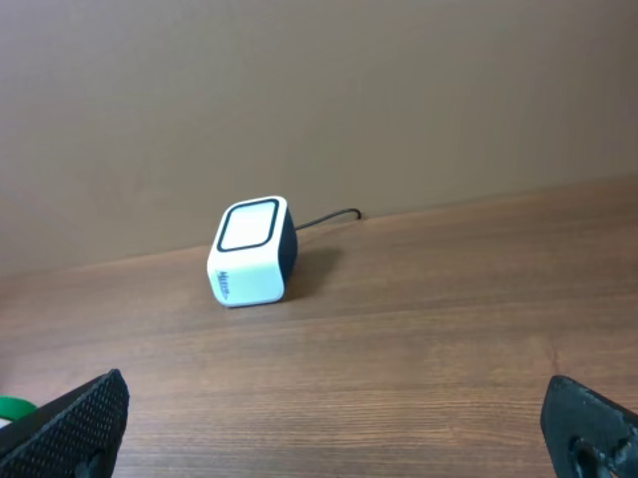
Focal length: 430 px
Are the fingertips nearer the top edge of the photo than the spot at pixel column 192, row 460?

yes

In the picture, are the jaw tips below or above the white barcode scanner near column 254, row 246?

below

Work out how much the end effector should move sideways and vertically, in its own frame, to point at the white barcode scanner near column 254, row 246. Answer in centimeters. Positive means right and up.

[-9.5, -14.3]

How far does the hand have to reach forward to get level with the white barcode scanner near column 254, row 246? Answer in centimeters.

37.2

